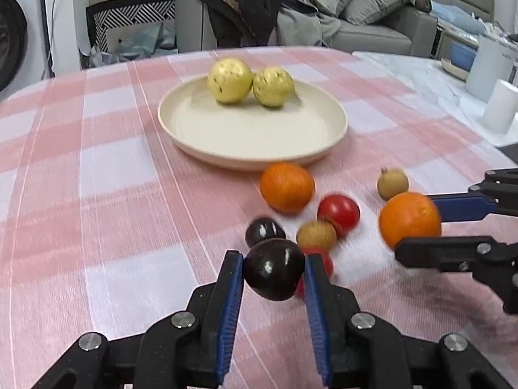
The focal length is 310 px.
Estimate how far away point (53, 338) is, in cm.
13.1
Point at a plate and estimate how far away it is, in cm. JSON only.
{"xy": [249, 136], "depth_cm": 31.0}
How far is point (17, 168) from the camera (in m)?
0.237
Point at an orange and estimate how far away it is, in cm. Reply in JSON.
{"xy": [285, 184], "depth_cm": 21.7}
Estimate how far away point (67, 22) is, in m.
0.965
